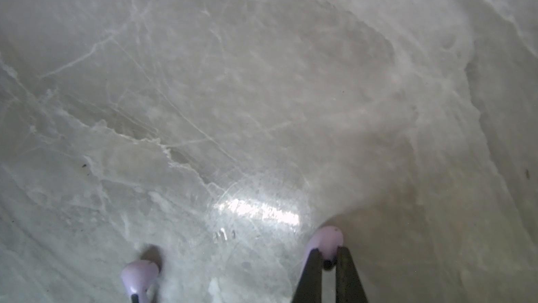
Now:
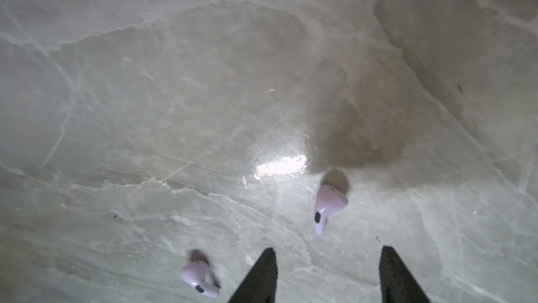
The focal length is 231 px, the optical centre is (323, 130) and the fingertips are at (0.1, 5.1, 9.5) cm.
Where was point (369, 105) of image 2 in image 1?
[430, 155]
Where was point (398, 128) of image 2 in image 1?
[451, 190]
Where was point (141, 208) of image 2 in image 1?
[122, 169]
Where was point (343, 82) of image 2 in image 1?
[412, 120]
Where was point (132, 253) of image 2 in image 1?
[73, 220]
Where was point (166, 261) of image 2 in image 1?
[109, 247]
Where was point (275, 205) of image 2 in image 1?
[279, 227]
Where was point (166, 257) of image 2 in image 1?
[112, 241]
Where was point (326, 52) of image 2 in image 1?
[406, 85]
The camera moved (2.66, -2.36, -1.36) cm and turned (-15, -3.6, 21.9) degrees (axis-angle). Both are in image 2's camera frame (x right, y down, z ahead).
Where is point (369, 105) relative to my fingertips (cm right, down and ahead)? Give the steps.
In image 1: (430, 155)
Lens distortion: small
Without the rotation = (430, 155) rotated by (15, 3.6, -21.9) degrees = (441, 48)
Parallax in x = 441 - 369 = 72 px
Pixels from centre = 441 - 323 = 118 px
Depth = (focal length * move right - pixels from centre * move ahead) / parallax = (231 * 2.66 - 118 * (-1.36)) / 72 = (614.46 - (-160.48)) / 72 = 774.94 / 72 = 10.8 cm
Right of the camera = (x - centre x) * depth / focal length = (369 - 323) * 10.8 / 231 = 2.2 cm
Down from the camera = (y - centre y) * depth / focal length = (105 - 130) * 10.8 / 231 = -1.2 cm
Offset = (right, down, depth) - fingertips = (2.2, -1.2, 10.8) - (0.1, 5.1, 9.5) = (2.1, -6.3, 1.3) cm
Between the fingers? no
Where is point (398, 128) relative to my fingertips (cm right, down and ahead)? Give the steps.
In image 1: (451, 190)
Lens distortion: small
Without the rotation = (451, 190) rotated by (15, 3.6, -21.9) degrees = (472, 75)
Parallax in x = 472 - 398 = 74 px
Pixels from centre = 472 - 323 = 149 px
Depth = (focal length * move right - pixels from centre * move ahead) / parallax = (231 * 2.66 - 149 * (-1.36)) / 74 = (614.46 - (-202.64)) / 74 = 817.1 / 74 = 11.0 cm
Right of the camera = (x - centre x) * depth / focal length = (398 - 323) * 11.0 / 231 = 3.6 cm
Down from the camera = (y - centre y) * depth / focal length = (128 - 130) * 11.0 / 231 = -0.1 cm
Offset = (right, down, depth) - fingertips = (3.6, -0.1, 11.0) - (0.1, 5.1, 9.5) = (3.5, -5.2, 1.5) cm
Between the fingers? no
